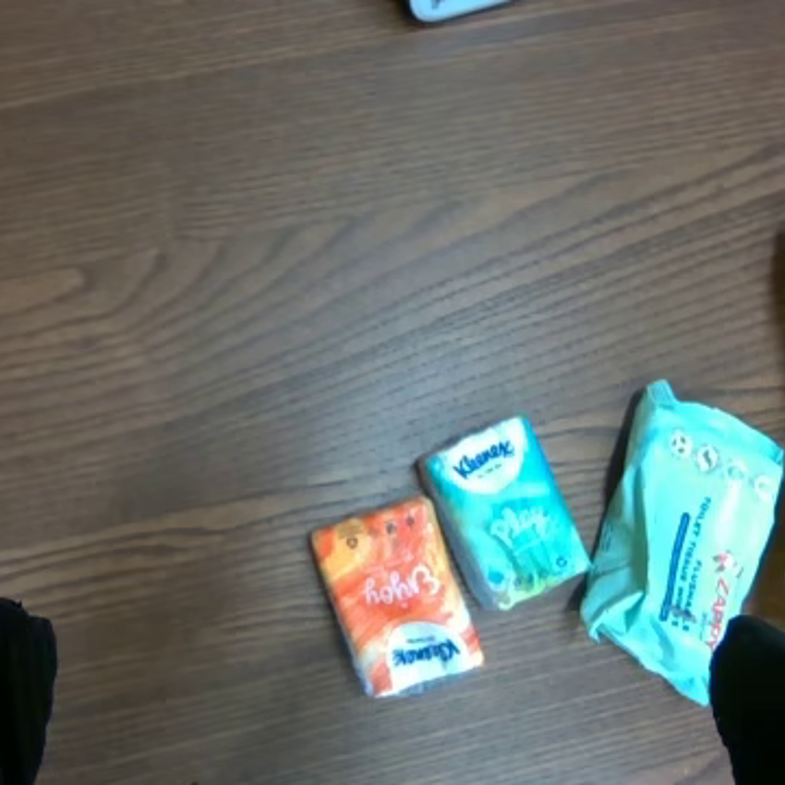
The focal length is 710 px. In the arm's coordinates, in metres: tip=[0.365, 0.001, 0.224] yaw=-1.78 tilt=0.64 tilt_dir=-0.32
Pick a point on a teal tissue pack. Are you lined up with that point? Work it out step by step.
Teal tissue pack: at (489, 478)
Going straight down, the gripper lands at: (335, 560)
Gap right in the image: about 0.064 m
Gap up in the image: about 0.034 m
Image right, in the arm's axes = (cos(yaw), sin(yaw)) = (cos(-1.78), sin(-1.78)) = (-0.208, -0.978)
Image up, in the arm's axes = (-sin(yaw), cos(yaw)) = (0.978, -0.208)
Move = gap right * image right + gap up * image up = 0.064 * (-0.208, -0.978) + 0.034 * (0.978, -0.208) = (0.020, -0.070) m
New position = tip + move = (0.365, 0.001) + (0.020, -0.070) = (0.385, -0.069) m
Distance to move = sqrt(0.020^2 + (-0.070)^2) = 0.073 m
Lined up (within 0.02 m)? 0.073 >= 0.02, so no
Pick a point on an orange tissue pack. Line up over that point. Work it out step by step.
Orange tissue pack: at (382, 554)
Going straight down, the gripper lands at: (335, 560)
Gap right in the image: about 0.019 m
Gap up in the image: about 0.002 m
Image right, in the arm's axes = (cos(yaw), sin(yaw)) = (cos(-1.78), sin(-1.78)) = (-0.208, -0.978)
Image up, in the arm's axes = (-sin(yaw), cos(yaw)) = (0.978, -0.208)
Move = gap right * image right + gap up * image up = 0.019 * (-0.208, -0.978) + 0.002 * (0.978, -0.208) = (-0.002, -0.019) m
New position = tip + move = (0.365, 0.001) + (-0.002, -0.019) = (0.363, -0.018) m
Distance to move = sqrt((-0.002)^2 + (-0.019)^2) = 0.019 m
Already lined up (within 0.02 m)? 0.019 < 0.02, so yes
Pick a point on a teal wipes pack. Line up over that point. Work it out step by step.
Teal wipes pack: at (692, 509)
Going straight down, the gripper lands at: (335, 560)
Gap right in the image: about 0.159 m
Gap up in the image: about 0.021 m
Image right, in the arm's axes = (cos(yaw), sin(yaw)) = (cos(-1.78), sin(-1.78)) = (-0.208, -0.978)
Image up, in the arm's axes = (-sin(yaw), cos(yaw)) = (0.978, -0.208)
Move = gap right * image right + gap up * image up = 0.159 * (-0.208, -0.978) + 0.021 * (0.978, -0.208) = (-0.013, -0.160) m
New position = tip + move = (0.365, 0.001) + (-0.013, -0.160) = (0.352, -0.159) m
Distance to move = sqrt((-0.013)^2 + (-0.160)^2) = 0.161 m
Already lined up (within 0.02 m)? 0.161 >= 0.02, so no
